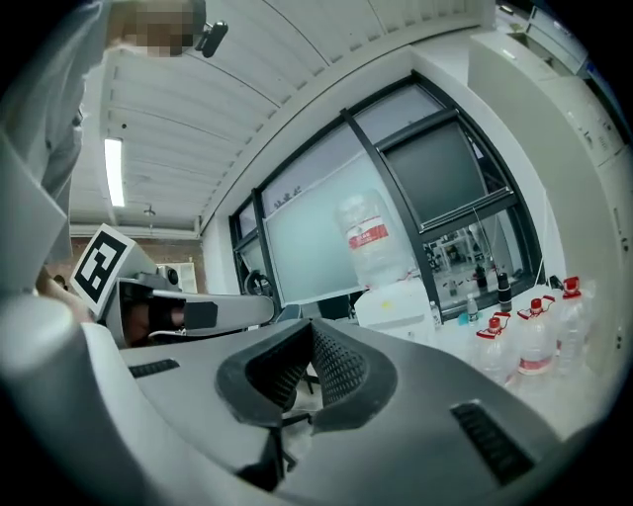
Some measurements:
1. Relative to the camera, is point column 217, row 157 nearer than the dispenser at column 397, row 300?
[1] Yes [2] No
2
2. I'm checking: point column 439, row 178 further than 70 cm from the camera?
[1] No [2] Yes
2
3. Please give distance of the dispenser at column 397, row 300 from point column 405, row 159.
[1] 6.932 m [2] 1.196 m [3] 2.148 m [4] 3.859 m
2
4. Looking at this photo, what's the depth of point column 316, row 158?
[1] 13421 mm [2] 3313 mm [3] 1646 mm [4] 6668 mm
3
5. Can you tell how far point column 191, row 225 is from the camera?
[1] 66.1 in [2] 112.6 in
2
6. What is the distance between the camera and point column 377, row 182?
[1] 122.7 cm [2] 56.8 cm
1
